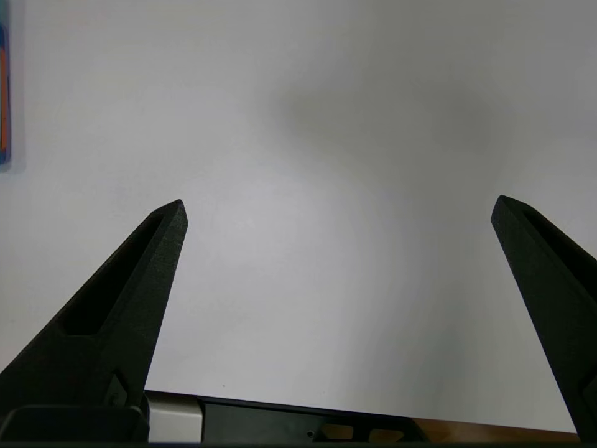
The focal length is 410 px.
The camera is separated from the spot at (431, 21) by 9.7 inches.
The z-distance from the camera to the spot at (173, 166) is 10.6 inches.
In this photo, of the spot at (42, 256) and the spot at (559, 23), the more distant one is the spot at (42, 256).
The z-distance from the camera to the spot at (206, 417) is 15.6 inches.
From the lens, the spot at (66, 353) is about 2.9 inches away.
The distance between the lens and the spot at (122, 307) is 3.3 inches.
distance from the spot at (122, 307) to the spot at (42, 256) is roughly 9.6 inches
